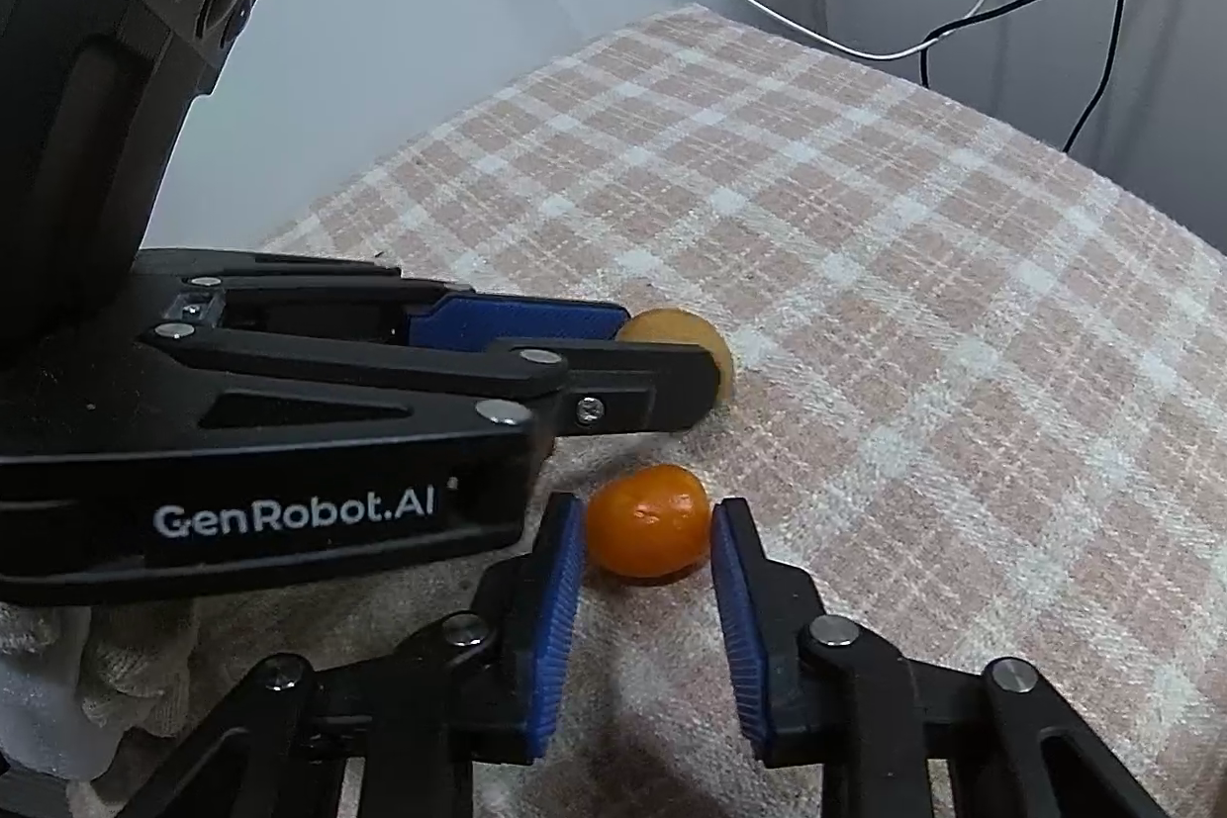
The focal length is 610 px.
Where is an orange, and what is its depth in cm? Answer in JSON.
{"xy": [648, 523], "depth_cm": 12.1}
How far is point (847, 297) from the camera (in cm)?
16.6
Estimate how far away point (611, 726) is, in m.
0.11
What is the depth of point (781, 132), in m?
0.22
